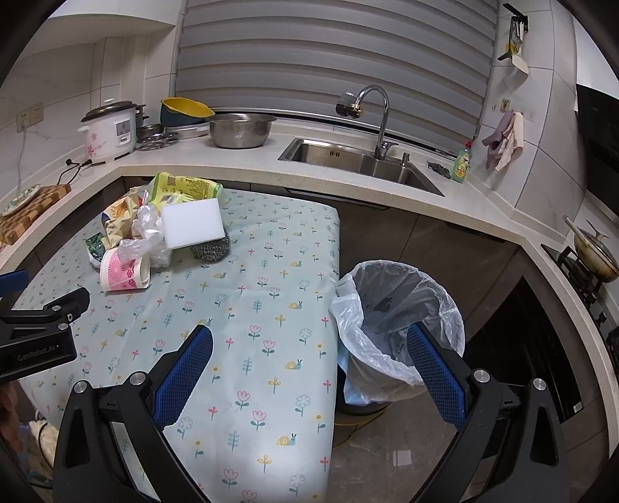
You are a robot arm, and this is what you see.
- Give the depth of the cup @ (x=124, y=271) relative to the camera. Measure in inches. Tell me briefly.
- The distance from the camera to the cup @ (x=124, y=271) is 12 inches.
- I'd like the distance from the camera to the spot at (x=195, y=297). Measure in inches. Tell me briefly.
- The estimated depth of the spot at (x=195, y=297) from the camera is 13 inches.
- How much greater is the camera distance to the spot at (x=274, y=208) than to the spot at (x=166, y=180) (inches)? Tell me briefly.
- The front-to-back separation from the spot at (x=166, y=180) back to the spot at (x=274, y=208) is 8 inches.
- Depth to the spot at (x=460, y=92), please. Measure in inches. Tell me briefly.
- From the lens, the spot at (x=460, y=92) is about 33 inches away.
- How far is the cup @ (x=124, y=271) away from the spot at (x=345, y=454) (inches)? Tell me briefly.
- The 3D distance between the cup @ (x=124, y=271) and the spot at (x=345, y=454) comes to 38 inches.
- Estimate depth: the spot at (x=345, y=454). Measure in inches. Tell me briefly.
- The distance between the lens and the spot at (x=345, y=454) is 29 inches.
